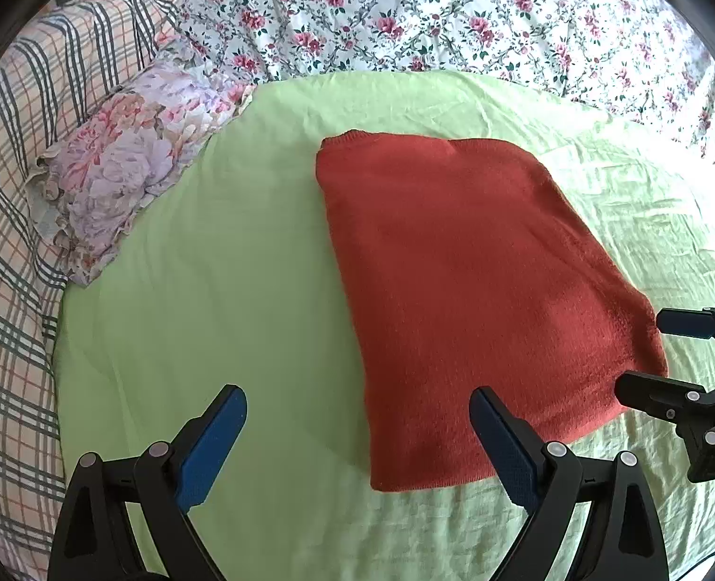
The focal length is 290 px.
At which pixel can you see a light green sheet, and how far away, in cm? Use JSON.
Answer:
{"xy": [212, 282], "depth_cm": 26.1}

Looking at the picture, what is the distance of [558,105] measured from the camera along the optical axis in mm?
320

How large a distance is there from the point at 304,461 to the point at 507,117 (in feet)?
1.553

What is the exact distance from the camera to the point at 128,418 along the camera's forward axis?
190mm

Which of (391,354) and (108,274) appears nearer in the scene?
(391,354)

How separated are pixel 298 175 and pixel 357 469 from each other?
307mm

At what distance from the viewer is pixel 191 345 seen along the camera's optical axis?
8.96 inches

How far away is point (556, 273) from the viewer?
18.2 centimetres

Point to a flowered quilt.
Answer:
[434, 32]

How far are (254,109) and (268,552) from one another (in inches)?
22.75

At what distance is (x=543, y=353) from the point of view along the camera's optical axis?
0.503ft

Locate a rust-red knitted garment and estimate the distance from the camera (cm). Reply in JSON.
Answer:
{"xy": [462, 291], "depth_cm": 18.0}

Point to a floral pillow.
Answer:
[123, 163]

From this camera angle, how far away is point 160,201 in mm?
358

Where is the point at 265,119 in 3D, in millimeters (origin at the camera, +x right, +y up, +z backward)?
(-146, 277, -393)

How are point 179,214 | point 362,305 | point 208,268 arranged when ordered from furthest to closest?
point 179,214 → point 208,268 → point 362,305

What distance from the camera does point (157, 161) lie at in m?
0.372

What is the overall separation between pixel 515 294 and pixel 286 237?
20.9cm

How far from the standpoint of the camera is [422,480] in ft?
0.425

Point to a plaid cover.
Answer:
[19, 253]

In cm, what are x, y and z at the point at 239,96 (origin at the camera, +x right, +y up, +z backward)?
(-22.0, 36.9, -42.8)

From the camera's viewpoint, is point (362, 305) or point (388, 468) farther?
point (362, 305)
